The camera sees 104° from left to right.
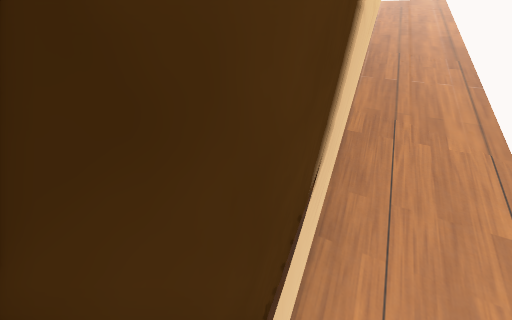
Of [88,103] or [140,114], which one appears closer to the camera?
[88,103]

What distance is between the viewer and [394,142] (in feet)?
5.248

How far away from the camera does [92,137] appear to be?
0.091m

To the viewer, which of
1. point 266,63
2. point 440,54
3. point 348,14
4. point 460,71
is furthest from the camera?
point 440,54

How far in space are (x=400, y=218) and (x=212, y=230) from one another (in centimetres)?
136.4

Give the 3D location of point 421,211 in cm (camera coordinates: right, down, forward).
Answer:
(99.8, 31.1, 121.4)

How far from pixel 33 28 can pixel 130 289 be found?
147 millimetres

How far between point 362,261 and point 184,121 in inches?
49.33

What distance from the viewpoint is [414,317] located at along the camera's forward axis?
2.964 feet

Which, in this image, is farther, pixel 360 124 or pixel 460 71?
pixel 460 71

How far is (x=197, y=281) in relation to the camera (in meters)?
0.219

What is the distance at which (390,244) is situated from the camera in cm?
111.2

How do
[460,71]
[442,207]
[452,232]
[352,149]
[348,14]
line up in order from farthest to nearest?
[460,71] > [352,149] > [442,207] > [452,232] > [348,14]

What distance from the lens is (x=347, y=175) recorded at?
1441 mm

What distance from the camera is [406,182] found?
4.443ft

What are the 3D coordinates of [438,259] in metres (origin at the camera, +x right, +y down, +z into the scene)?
(0.944, 0.514, 1.041)

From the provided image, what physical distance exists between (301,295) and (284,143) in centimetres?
94.0

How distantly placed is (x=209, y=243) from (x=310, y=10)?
1.262 ft

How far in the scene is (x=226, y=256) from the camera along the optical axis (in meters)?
0.277

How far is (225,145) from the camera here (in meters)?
0.198

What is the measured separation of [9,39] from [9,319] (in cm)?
10.5

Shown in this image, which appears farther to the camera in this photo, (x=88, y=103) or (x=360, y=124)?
(x=360, y=124)

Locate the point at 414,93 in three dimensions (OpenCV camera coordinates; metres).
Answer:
(1.570, -0.659, 1.995)
